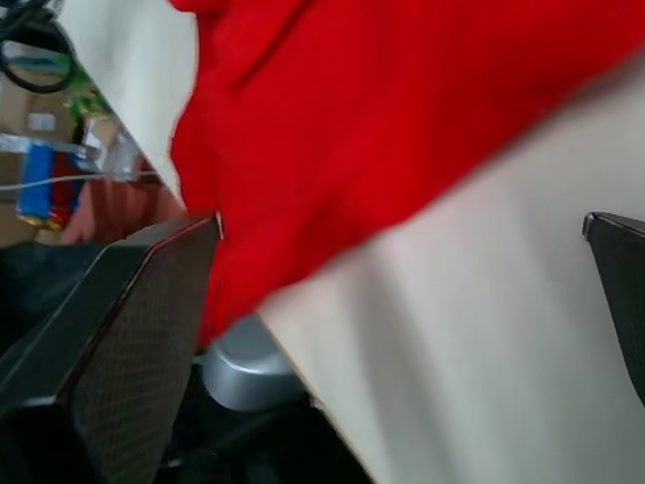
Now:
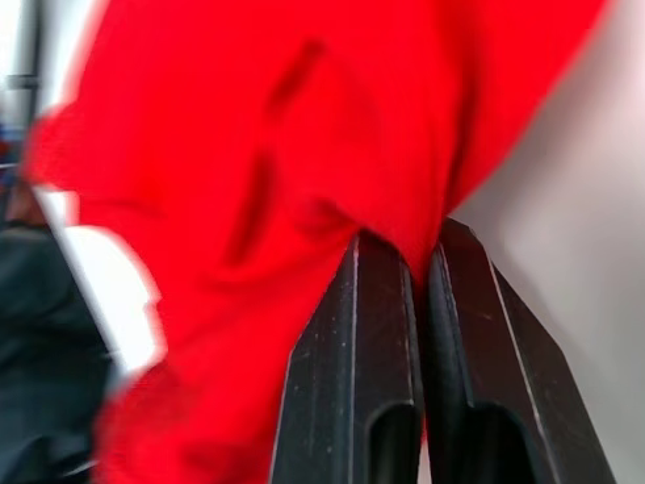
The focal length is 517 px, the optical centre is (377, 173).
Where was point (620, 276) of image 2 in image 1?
out of view
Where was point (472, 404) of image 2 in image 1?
on the gripper
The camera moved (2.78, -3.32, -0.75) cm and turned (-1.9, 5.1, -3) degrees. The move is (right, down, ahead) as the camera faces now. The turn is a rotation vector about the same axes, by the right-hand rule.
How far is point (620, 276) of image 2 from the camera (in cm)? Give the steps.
Match in image 1: out of view, so can't triangulate
Estimated depth ≈ 9.0 cm
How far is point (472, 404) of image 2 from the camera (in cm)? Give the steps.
Match in image 1: it moves with the camera, so can't triangulate
Estimated depth ≈ 5.6 cm
